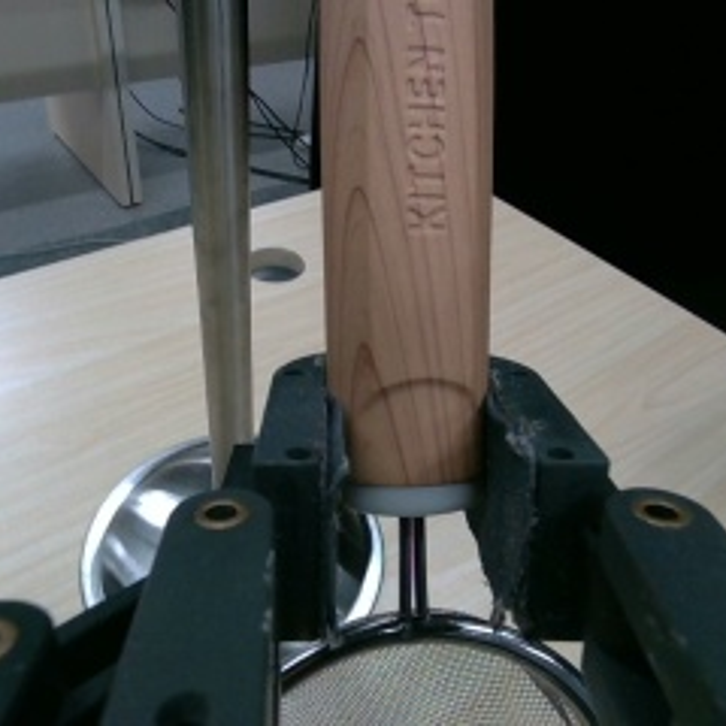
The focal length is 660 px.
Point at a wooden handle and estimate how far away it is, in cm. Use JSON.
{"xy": [403, 55], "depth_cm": 8.8}
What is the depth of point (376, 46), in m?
0.088
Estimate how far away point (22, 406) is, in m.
0.386
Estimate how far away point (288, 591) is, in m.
0.082
